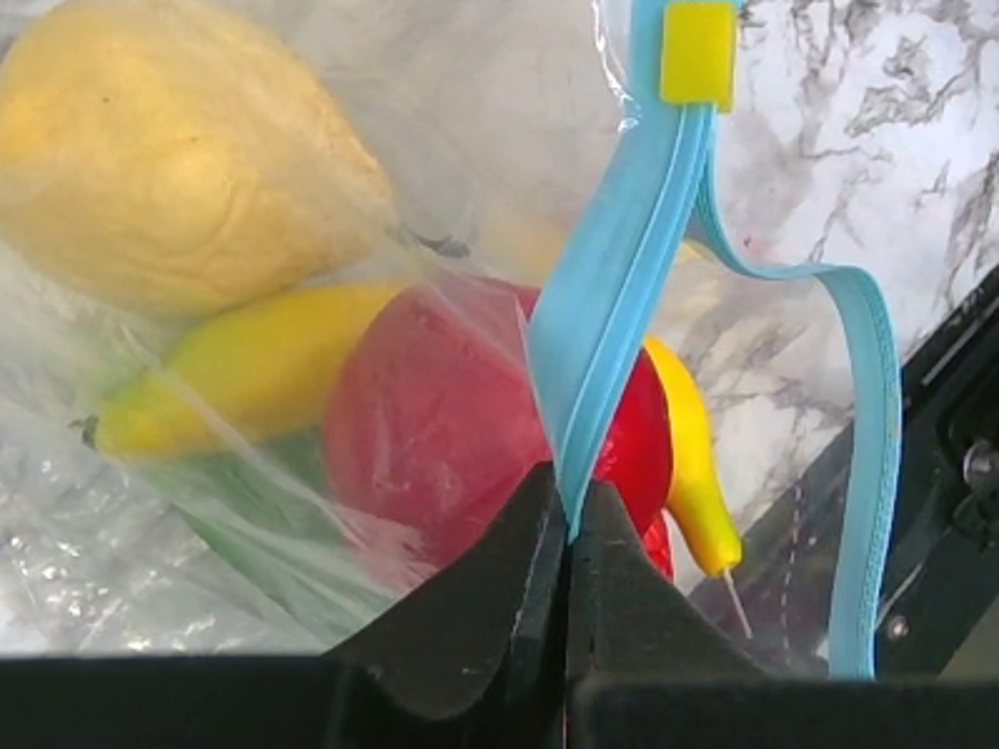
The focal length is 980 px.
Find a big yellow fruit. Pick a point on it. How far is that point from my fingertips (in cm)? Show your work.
Where the fingertips would meet: at (567, 504), depth ≈ 14.9 cm
Big yellow fruit: at (163, 156), depth ≈ 21.0 cm
Ahead = object depth - fingertip depth = 21.0 - 14.9 = 6.1 cm
Right of the fingertips ≈ -9.0 cm
Down from the fingertips ≈ -6.7 cm
Total distance = √(ahead² + right² + down²) = √(6.1² + (-9.0)² + (-6.7)²) = 12.8 cm
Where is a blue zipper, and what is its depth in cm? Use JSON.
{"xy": [642, 244], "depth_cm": 13.0}
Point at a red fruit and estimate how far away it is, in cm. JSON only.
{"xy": [441, 457], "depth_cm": 18.1}
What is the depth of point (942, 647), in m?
0.515
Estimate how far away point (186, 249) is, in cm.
21.4
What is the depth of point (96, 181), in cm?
20.9
